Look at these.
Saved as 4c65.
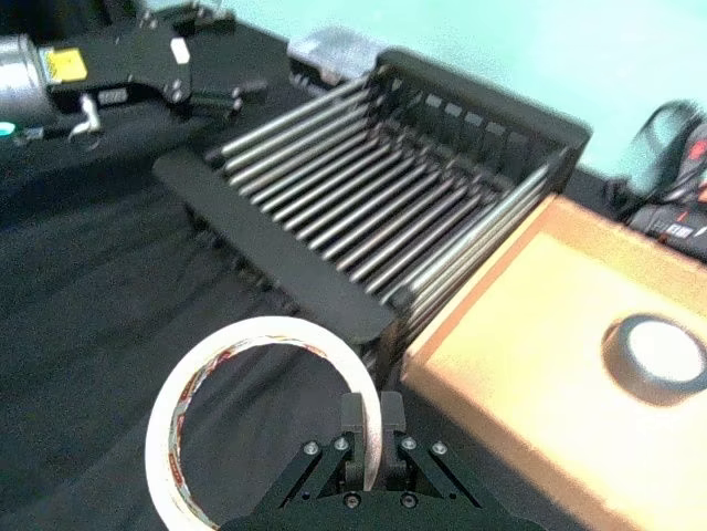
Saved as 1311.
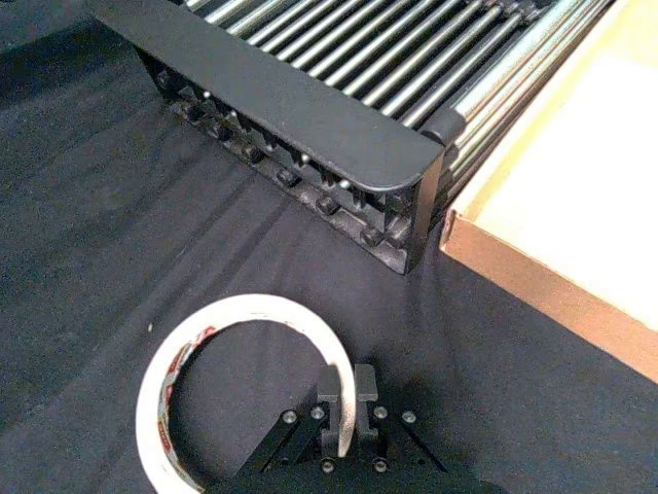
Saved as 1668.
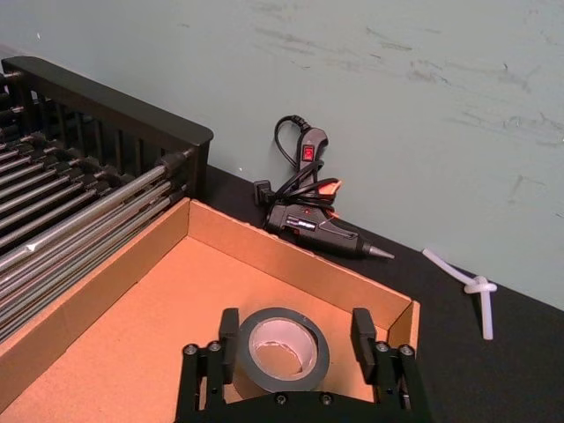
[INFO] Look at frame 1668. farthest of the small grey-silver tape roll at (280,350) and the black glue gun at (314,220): black glue gun
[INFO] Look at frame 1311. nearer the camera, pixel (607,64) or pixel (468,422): pixel (468,422)
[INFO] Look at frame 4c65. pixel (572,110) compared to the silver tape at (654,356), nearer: silver tape at (654,356)
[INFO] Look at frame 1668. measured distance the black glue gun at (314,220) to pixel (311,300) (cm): 7
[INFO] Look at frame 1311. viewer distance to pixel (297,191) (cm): 24
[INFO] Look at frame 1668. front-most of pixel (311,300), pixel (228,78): pixel (311,300)
